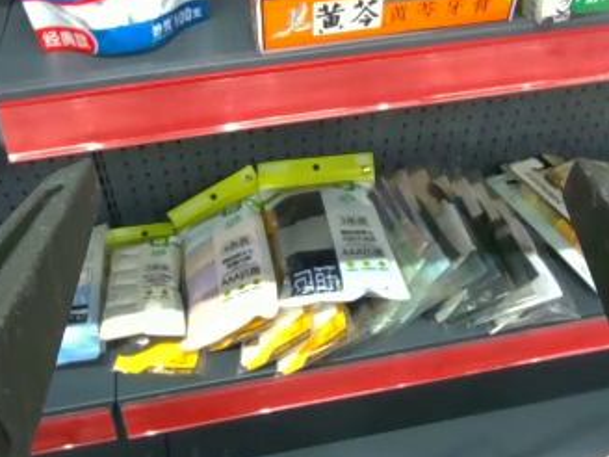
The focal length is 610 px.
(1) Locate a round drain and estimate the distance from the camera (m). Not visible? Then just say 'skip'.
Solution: skip
(2) Where in the image do you see any hanging packets, and how far from the camera (in m)? Not visible? Then just say 'skip'.
Solution: (247, 259), 0.75 m
